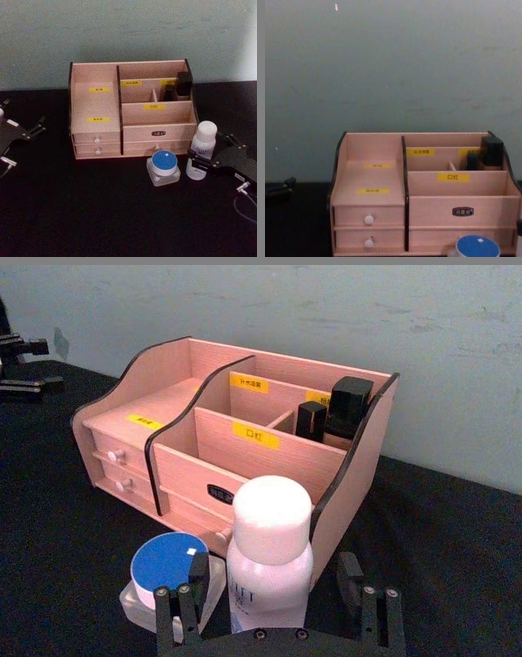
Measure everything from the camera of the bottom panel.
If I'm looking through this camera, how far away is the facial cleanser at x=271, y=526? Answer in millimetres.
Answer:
Depth: 131 millimetres.
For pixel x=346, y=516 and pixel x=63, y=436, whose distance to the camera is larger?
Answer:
pixel x=63, y=436
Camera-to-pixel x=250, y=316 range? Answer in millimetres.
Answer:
Close to 468 millimetres.
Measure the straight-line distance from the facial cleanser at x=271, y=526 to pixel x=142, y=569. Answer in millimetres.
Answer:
Best guess: 130 millimetres.
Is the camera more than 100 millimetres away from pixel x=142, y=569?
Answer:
Yes.
